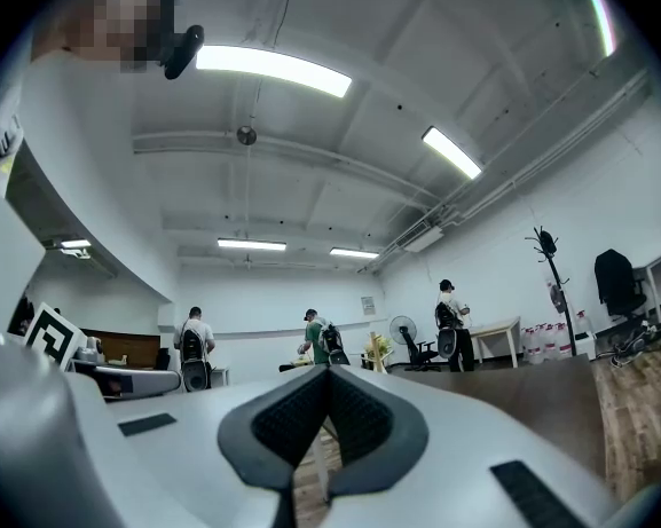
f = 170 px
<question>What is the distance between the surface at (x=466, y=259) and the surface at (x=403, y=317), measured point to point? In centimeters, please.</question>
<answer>203.4 cm.</answer>
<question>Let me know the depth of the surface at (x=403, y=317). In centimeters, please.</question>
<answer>405.9 cm.</answer>
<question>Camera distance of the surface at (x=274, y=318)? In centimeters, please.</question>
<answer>378.8 cm.</answer>
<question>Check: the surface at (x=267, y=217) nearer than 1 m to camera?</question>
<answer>No.</answer>
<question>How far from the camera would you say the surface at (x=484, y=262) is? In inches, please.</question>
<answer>104.4 in.</answer>
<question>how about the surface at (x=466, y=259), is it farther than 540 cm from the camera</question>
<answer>No.</answer>
